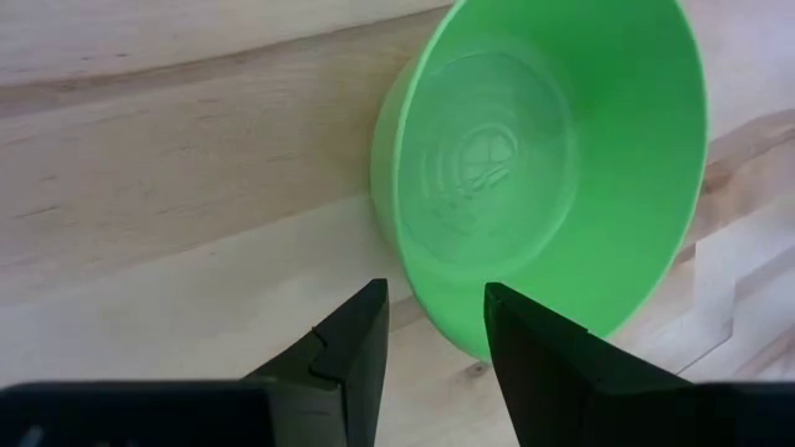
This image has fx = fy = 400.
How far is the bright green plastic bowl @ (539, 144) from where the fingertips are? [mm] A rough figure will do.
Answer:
~89 millimeters
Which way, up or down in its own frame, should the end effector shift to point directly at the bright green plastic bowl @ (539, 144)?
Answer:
up
